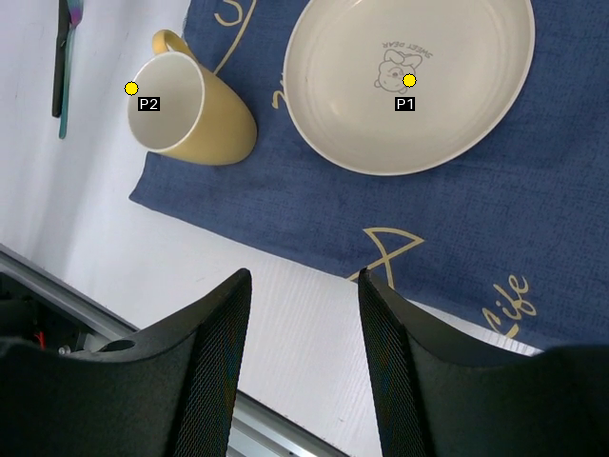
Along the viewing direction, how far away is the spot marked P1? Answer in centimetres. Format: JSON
{"result_cm": 31.5}
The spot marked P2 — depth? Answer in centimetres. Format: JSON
{"result_cm": 30.6}
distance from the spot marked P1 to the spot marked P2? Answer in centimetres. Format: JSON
{"result_cm": 23.3}
